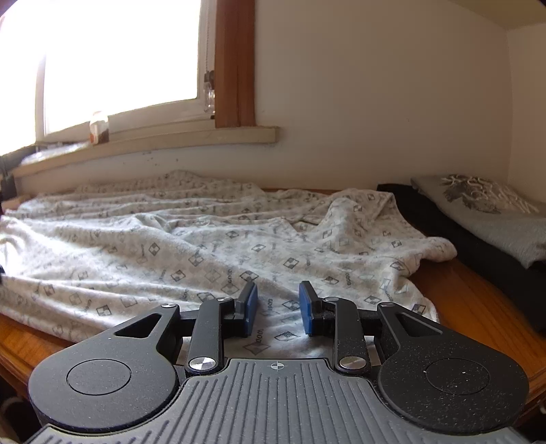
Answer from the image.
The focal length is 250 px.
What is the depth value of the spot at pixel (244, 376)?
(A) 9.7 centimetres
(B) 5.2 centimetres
(B) 5.2 centimetres
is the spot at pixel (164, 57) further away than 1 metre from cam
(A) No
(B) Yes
(A) No
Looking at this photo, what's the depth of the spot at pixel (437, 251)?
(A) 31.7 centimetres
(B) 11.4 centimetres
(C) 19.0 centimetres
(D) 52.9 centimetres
(C) 19.0 centimetres
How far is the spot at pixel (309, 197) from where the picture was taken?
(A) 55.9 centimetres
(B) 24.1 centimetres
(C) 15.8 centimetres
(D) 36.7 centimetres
(D) 36.7 centimetres
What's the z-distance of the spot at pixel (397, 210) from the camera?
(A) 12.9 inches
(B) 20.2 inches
(A) 12.9 inches
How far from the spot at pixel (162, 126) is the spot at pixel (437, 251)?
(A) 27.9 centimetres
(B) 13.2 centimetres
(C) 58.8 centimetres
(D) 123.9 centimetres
(C) 58.8 centimetres
